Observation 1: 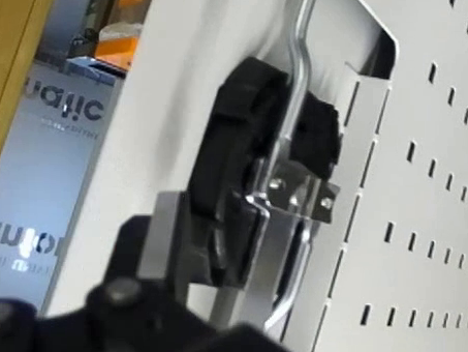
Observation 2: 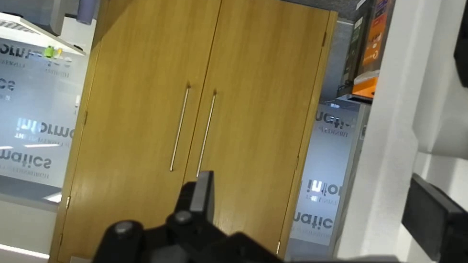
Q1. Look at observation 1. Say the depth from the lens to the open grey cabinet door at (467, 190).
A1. 0.51 metres

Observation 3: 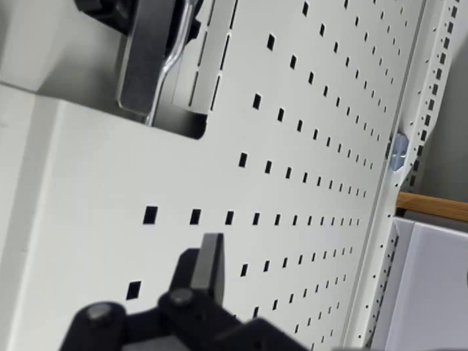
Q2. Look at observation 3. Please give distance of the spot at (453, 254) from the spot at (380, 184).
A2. 0.14 metres

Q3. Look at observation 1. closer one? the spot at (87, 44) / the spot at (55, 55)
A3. the spot at (87, 44)

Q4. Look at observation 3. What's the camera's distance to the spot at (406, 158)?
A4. 0.70 metres

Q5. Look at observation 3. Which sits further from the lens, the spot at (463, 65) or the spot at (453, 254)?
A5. the spot at (463, 65)

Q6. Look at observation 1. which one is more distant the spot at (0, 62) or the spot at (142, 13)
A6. the spot at (0, 62)

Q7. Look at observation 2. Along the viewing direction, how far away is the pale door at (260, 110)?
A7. 2.53 metres

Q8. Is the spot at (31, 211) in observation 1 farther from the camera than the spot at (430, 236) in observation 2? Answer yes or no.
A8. yes

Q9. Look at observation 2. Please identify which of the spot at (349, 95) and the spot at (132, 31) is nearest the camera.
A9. the spot at (349, 95)

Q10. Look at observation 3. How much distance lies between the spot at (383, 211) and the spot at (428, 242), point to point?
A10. 0.08 metres

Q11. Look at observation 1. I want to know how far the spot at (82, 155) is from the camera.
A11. 2.94 metres

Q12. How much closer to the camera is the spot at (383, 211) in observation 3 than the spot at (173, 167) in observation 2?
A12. 1.83 metres

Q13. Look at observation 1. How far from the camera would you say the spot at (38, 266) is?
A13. 2.88 metres

